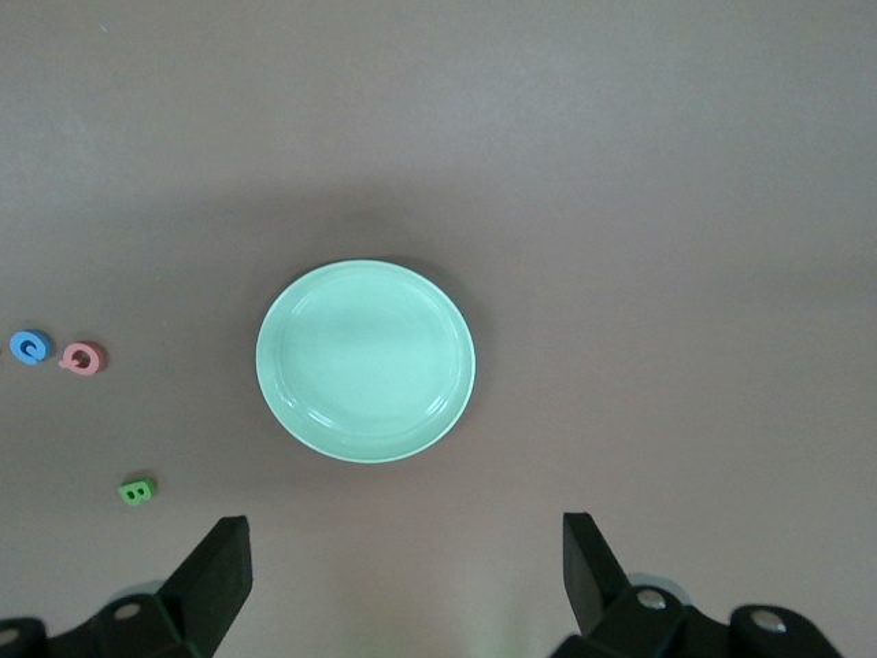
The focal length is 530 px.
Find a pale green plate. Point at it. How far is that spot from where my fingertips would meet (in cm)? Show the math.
Where the fingertips would meet: at (406, 524), depth ≈ 16.4 cm
Pale green plate: at (366, 350), depth ≈ 49.9 cm
Ahead = object depth − fingertip depth = 49.9 − 16.4 = 33.5 cm
Right of the fingertips ≈ -6.0 cm
Down from the fingertips ≈ -4.2 cm
Total distance = √(ahead² + right² + down²) = √(33.5² + (-6.0)² + (-4.2)²) = 34.3 cm
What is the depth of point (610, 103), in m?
0.43
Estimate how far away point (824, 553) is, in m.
0.59
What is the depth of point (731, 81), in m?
0.43
